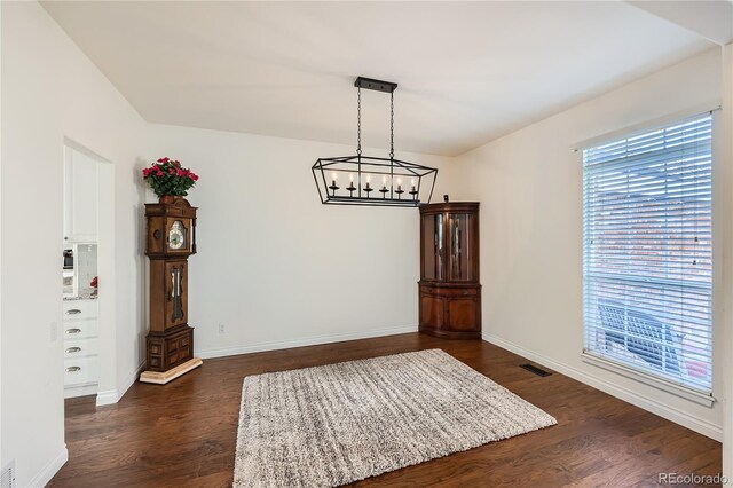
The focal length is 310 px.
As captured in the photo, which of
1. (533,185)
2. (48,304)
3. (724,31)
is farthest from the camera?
(533,185)

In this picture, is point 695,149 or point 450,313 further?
point 450,313

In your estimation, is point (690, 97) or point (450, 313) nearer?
point (690, 97)

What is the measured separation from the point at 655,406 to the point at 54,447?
4482 mm

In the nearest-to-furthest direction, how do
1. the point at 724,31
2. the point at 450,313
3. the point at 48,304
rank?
the point at 724,31 → the point at 48,304 → the point at 450,313

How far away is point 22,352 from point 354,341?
3.42 m

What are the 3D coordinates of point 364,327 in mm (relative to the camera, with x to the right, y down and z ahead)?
(-26, 1266, 4734)

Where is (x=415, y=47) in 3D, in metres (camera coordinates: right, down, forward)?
(0.35, -1.41, 2.23)

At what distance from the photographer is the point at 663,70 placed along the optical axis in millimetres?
2551

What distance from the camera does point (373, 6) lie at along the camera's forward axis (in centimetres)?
183

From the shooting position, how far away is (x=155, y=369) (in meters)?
3.28

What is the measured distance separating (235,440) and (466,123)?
3892 millimetres

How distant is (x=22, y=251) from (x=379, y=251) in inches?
148

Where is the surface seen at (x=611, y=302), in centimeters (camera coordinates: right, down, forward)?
(239, 58, 303)

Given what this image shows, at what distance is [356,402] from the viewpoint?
279 cm

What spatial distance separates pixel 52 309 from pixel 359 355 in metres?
2.97

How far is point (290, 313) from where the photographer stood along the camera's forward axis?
14.2ft

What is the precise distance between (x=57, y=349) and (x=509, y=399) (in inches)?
137

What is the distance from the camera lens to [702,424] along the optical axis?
2.35m

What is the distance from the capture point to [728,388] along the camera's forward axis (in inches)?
63.2

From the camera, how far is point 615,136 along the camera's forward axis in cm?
289

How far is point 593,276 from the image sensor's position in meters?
3.17

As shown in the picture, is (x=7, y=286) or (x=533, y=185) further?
(x=533, y=185)
